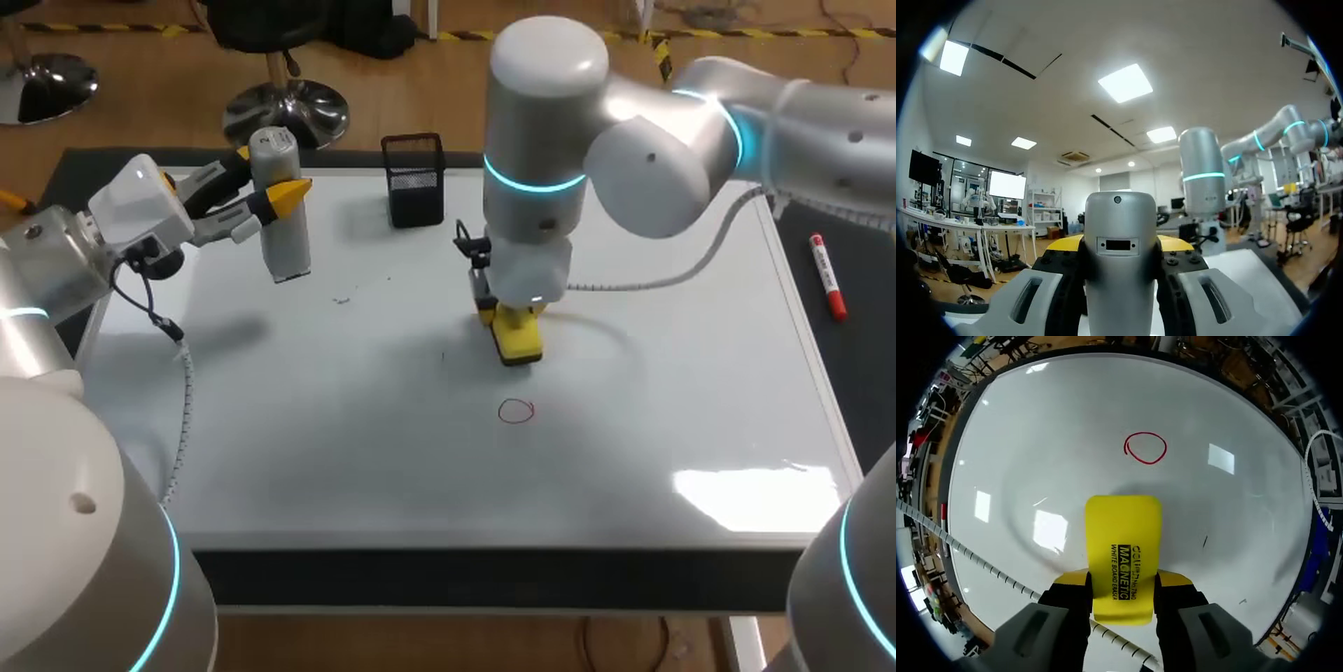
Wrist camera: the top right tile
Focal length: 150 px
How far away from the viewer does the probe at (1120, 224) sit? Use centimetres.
Around 8 cm.
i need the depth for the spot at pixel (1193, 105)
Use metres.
I'd say 2.29 m.
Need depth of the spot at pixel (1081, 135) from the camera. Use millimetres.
Approximately 3289 mm.
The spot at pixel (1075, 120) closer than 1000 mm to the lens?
No
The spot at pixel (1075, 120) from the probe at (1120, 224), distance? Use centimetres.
They're about 294 cm apart.
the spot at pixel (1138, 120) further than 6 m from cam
No
